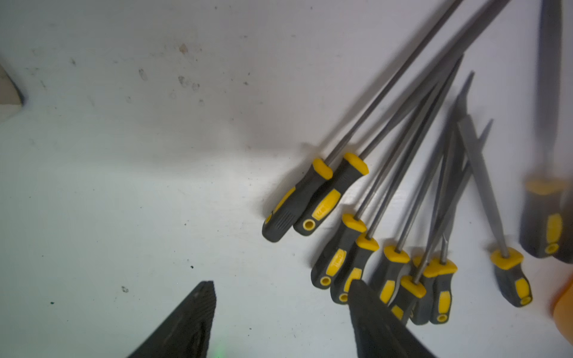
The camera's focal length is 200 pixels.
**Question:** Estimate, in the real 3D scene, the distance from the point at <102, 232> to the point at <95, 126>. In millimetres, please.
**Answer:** 80 millimetres.

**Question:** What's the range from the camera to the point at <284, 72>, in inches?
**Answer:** 4.4 inches.

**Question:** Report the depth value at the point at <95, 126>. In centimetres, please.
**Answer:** 12.3 centimetres.

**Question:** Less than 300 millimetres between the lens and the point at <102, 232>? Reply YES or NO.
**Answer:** YES.

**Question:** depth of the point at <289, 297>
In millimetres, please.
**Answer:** 182 millimetres.

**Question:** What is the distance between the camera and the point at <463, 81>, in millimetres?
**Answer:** 113 millimetres.

